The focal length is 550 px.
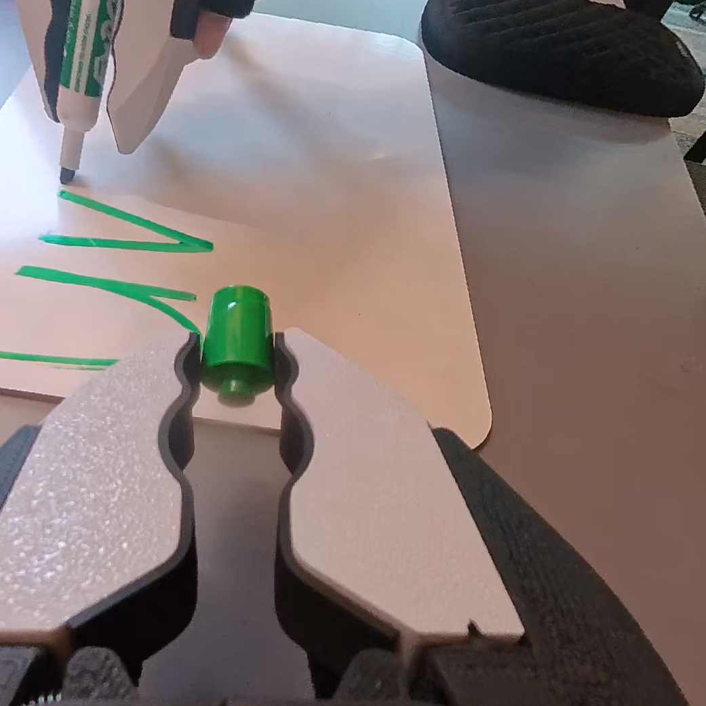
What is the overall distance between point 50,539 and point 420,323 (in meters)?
0.184

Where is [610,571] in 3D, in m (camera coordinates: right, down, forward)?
(0.076, 0.069, 0.189)

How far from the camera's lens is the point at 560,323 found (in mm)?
258

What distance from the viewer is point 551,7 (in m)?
0.434

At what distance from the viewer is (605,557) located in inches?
7.56

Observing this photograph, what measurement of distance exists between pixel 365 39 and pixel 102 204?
246 mm

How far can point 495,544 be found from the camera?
0.079 meters

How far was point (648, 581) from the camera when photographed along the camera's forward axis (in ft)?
0.628

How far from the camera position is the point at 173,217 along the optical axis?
234mm

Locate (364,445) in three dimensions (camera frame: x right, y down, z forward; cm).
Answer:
(0.1, 1.6, 9.3)

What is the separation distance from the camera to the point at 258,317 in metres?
0.130

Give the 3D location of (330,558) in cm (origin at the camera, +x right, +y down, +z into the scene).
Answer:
(-0.4, 2.7, 7.2)

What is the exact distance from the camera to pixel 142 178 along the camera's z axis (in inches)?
9.62

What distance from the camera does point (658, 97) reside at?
1.309ft
